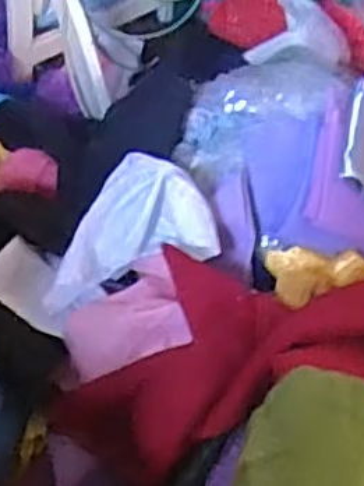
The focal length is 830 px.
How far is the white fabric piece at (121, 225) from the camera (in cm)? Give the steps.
Opposite edges: (42, 301), (217, 231)
Actual size ≈ 23.0 cm
Size in the image = √((217 − 42)² + (301 − 231)²) = 188 px
Depth = focal length × actual size ÷ size in the image = 830 × 23.0 ÷ 188 = 101.5 cm
